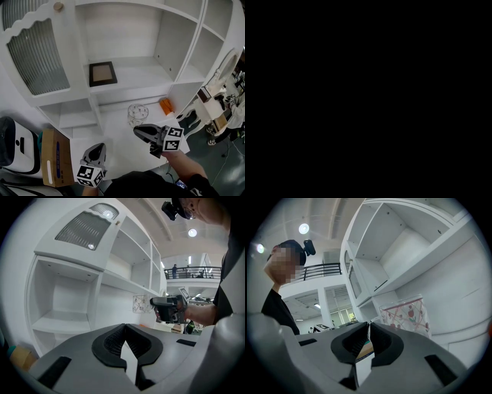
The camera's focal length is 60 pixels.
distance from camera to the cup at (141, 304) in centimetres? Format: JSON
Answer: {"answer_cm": 22.4}
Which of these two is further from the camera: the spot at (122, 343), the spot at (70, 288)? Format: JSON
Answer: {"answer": "spot at (70, 288)"}
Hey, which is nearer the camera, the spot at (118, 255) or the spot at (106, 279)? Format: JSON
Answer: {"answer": "spot at (106, 279)"}
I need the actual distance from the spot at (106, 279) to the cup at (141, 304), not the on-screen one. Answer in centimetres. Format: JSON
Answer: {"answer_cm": 24.6}
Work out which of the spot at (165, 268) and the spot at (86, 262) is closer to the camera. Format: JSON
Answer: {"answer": "spot at (86, 262)"}
